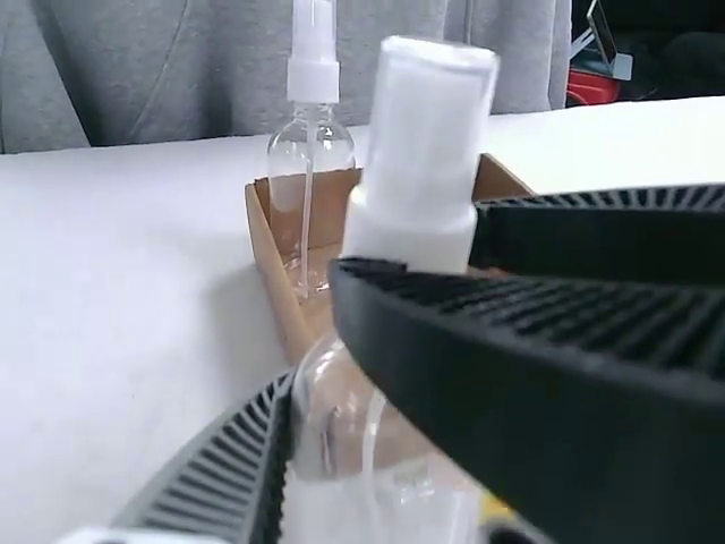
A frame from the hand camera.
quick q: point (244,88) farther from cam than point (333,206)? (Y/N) Y
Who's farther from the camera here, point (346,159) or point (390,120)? point (346,159)
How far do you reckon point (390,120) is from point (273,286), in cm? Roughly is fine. 18
